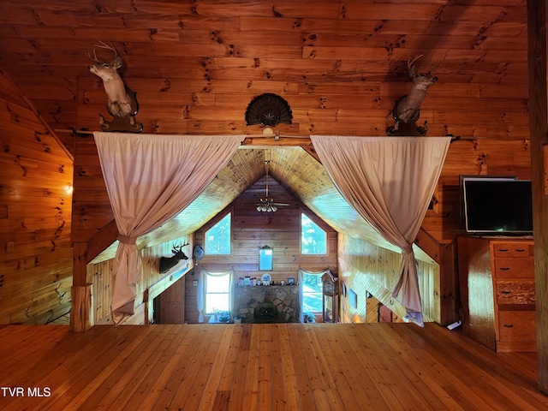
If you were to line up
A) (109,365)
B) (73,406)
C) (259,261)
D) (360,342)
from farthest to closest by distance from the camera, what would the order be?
(259,261)
(360,342)
(109,365)
(73,406)

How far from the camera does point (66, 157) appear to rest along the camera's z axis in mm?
3277

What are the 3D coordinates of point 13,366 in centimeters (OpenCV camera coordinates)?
(-190, 117, 180)

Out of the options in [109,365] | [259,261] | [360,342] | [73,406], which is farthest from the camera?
[259,261]

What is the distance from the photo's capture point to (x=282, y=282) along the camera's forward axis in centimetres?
719

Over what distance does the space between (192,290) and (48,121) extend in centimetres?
588

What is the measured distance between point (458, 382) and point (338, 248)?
539 cm

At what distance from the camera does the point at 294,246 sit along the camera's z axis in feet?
23.6

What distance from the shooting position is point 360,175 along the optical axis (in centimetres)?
225

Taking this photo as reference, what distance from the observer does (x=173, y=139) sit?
227 cm

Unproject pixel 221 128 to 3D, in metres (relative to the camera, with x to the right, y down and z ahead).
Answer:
(-0.50, -0.73, 2.35)

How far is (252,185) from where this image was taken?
23.2ft

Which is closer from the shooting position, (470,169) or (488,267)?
(488,267)

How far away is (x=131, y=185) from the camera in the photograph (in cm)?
221

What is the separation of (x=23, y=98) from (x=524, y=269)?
478cm

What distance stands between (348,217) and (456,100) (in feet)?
7.08

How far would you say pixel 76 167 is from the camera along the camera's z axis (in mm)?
2357

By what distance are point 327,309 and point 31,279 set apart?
6.48 m

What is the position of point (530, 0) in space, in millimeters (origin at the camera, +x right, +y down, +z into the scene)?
(1688, -1350, 1622)

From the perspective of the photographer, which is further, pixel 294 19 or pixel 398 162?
pixel 398 162

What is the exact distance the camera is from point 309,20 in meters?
1.91

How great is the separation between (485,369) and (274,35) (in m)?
2.98

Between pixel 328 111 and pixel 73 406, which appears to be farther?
pixel 328 111
